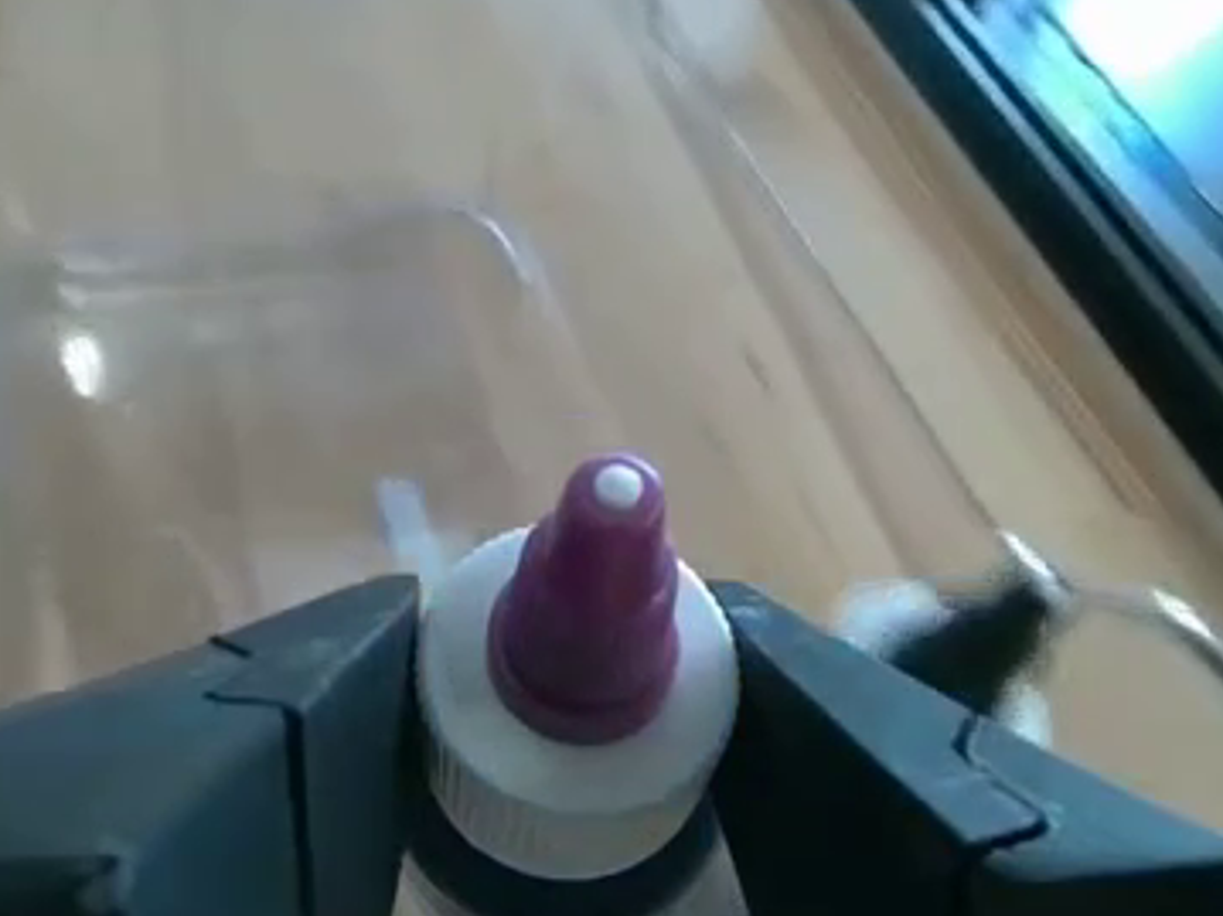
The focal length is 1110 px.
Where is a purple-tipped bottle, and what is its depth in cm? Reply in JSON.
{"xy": [577, 682], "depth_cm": 8.1}
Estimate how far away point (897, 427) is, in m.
0.289
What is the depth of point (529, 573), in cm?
8.1
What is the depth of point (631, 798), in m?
0.082
